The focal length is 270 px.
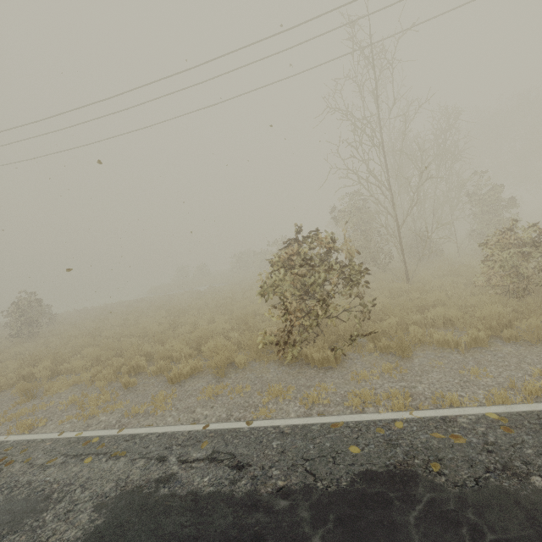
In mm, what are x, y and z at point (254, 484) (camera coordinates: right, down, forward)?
(-198, 2564, 3250)

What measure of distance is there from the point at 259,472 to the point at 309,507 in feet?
2.67

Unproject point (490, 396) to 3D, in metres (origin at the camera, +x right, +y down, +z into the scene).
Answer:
(3.32, 1.90, 4.09)

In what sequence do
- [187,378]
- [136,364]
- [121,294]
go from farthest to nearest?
[121,294]
[136,364]
[187,378]

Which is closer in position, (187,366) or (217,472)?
(217,472)

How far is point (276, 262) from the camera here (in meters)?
7.26

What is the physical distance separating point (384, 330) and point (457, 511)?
5.22m

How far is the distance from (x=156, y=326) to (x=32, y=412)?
18.9ft

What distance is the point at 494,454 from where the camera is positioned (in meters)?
3.05

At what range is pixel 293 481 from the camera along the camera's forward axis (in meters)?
3.19

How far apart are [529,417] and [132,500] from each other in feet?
16.9

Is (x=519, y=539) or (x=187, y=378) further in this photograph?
(x=187, y=378)

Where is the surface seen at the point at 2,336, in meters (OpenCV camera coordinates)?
(-17.89, 4.37, 18.03)

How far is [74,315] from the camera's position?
24.3 m

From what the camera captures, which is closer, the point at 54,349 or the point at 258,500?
the point at 258,500

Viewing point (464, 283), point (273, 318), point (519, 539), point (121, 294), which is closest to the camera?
point (519, 539)

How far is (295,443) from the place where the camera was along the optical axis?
3.83m

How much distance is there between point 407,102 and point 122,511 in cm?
2410

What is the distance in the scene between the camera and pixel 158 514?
3.09 meters

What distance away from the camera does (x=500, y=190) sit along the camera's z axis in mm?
13773

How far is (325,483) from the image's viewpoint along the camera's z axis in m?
3.08

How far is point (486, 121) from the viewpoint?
33250 millimetres

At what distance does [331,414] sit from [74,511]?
144 inches
